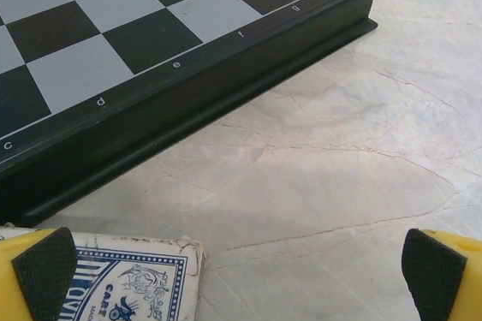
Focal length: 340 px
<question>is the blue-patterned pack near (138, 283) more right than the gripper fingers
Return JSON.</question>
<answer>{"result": false}</answer>
